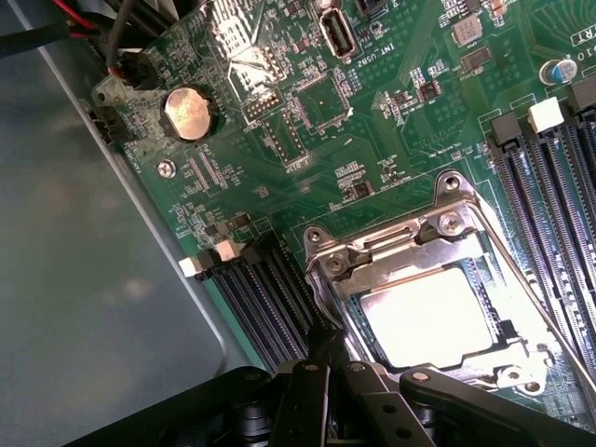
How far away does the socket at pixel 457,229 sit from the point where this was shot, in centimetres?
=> 13.1 cm.
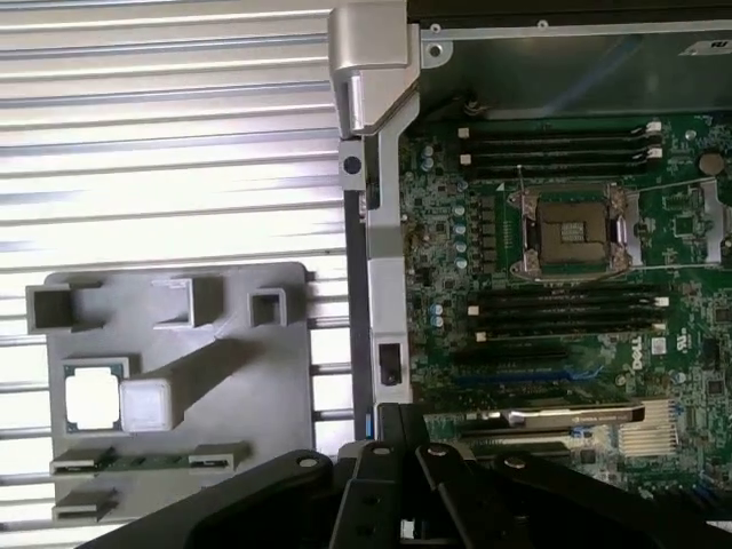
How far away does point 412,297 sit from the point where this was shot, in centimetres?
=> 35.9 cm.
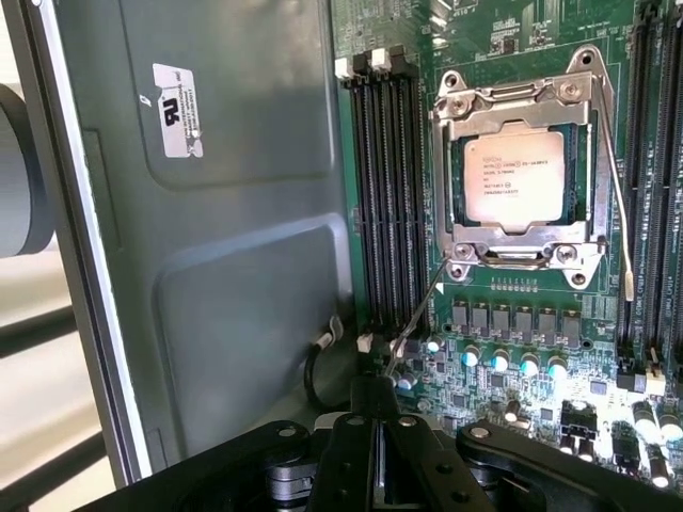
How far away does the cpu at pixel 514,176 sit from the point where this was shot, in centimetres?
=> 19.0 cm.
